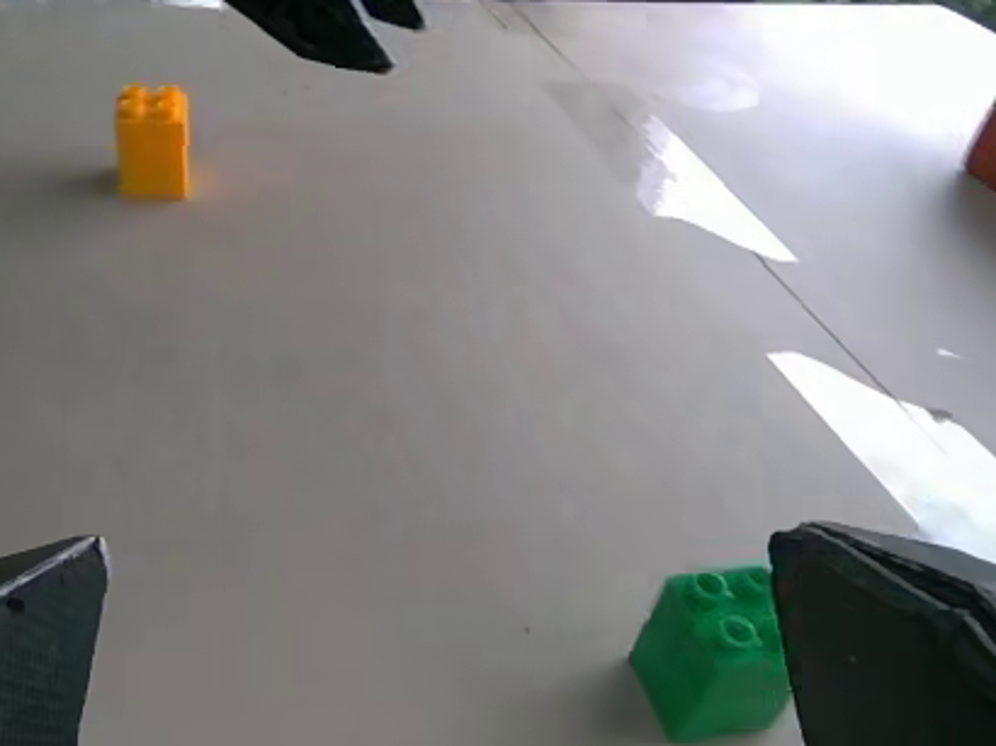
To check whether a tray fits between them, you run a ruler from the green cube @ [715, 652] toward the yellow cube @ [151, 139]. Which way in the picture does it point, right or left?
Left.
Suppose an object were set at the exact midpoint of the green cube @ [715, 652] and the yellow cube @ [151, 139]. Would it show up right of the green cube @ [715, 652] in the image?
No.
